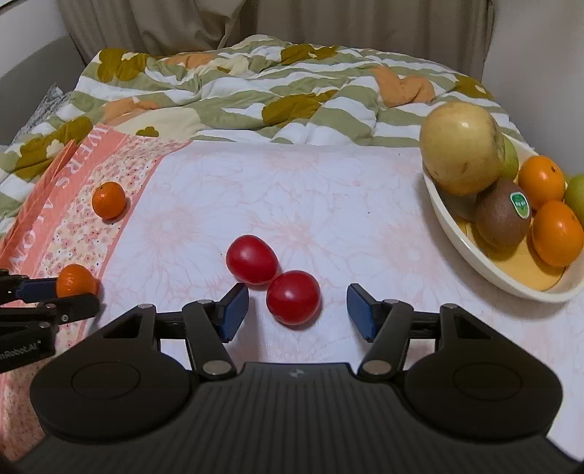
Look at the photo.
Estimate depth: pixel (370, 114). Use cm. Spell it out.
sixty centimetres
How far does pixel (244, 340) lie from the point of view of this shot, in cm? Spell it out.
fifteen centimetres
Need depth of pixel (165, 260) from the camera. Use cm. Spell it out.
nineteen centimetres
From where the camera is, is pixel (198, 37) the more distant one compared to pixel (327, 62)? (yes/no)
yes
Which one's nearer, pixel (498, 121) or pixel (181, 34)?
pixel (498, 121)
